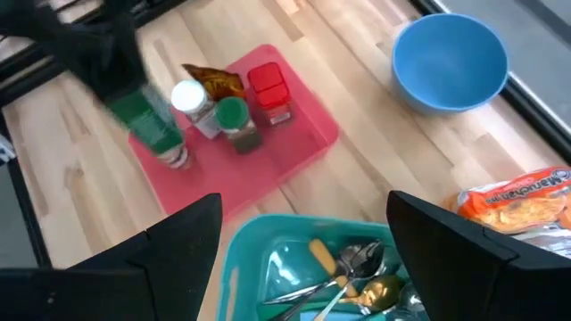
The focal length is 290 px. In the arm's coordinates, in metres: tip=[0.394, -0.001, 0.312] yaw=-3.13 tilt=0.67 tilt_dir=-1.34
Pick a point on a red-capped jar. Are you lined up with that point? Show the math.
Red-capped jar: pixel (267, 89)
Spot straight below the gripper: (330, 234)
Error right in the image ≈ -0.074 m
Error up in the image ≈ 0.188 m
Image right, in the arm's axes = (cos(yaw), sin(yaw)) = (cos(-3.13), sin(-3.13)) = (-1.000, -0.012)
Image up, in the arm's axes = (-sin(yaw), cos(yaw)) = (0.012, -1.000)
Move = error right × image right + error up × image up = -0.074 × (-1.000, -0.012) + 0.188 × (0.012, -1.000) = (0.076, -0.187) m
Goal = tip + move = (0.394, -0.001) + (0.076, -0.187) = (0.470, -0.188) m
Distance to move = √(0.076² + (-0.187)²) = 0.202 m
Lined up (within 0.02 m)? 0.202 ≥ 0.02, so no
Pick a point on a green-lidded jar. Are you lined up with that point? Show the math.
Green-lidded jar: pixel (234, 120)
Spot straight below the gripper: (330, 234)
Error right in the image ≈ -0.108 m
Error up in the image ≈ 0.132 m
Image right, in the arm's axes = (cos(yaw), sin(yaw)) = (cos(-3.13), sin(-3.13)) = (-1.000, -0.012)
Image up, in the arm's axes = (-sin(yaw), cos(yaw)) = (0.012, -1.000)
Move = error right × image right + error up × image up = -0.108 × (-1.000, -0.012) + 0.132 × (0.012, -1.000) = (0.110, -0.131) m
Goal = tip + move = (0.394, -0.001) + (0.110, -0.131) = (0.504, -0.132) m
Distance to move = √(0.110² + (-0.131)²) = 0.171 m
Lined up (within 0.02 m)? 0.171 ≥ 0.02, so no
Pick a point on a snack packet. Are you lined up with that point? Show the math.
Snack packet: pixel (214, 80)
Spot straight below the gripper: (330, 234)
Error right in the image ≈ -0.138 m
Error up in the image ≈ 0.192 m
Image right, in the arm's axes = (cos(yaw), sin(yaw)) = (cos(-3.13), sin(-3.13)) = (-1.000, -0.012)
Image up, in the arm's axes = (-sin(yaw), cos(yaw)) = (0.012, -1.000)
Move = error right × image right + error up × image up = -0.138 × (-1.000, -0.012) + 0.192 × (0.012, -1.000) = (0.140, -0.190) m
Goal = tip + move = (0.394, -0.001) + (0.140, -0.190) = (0.534, -0.191) m
Distance to move = √(0.140² + (-0.190)²) = 0.236 m
Lined up (within 0.02 m)? 0.236 ≥ 0.02, so no
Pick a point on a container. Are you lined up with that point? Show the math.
Container: pixel (146, 125)
Spot straight below the gripper: (330, 234)
Error right in the image ≈ -0.137 m
Error up in the image ≈ 0.079 m
Image right, in the arm's axes = (cos(yaw), sin(yaw)) = (cos(-3.13), sin(-3.13)) = (-1.000, -0.012)
Image up, in the arm's axes = (-sin(yaw), cos(yaw)) = (0.012, -1.000)
Move = error right × image right + error up × image up = -0.137 × (-1.000, -0.012) + 0.079 × (0.012, -1.000) = (0.138, -0.077) m
Goal = tip + move = (0.394, -0.001) + (0.138, -0.077) = (0.532, -0.078) m
Distance to move = √(0.138² + (-0.077)²) = 0.158 m
Lined up (within 0.02 m)? 0.158 ≥ 0.02, so no
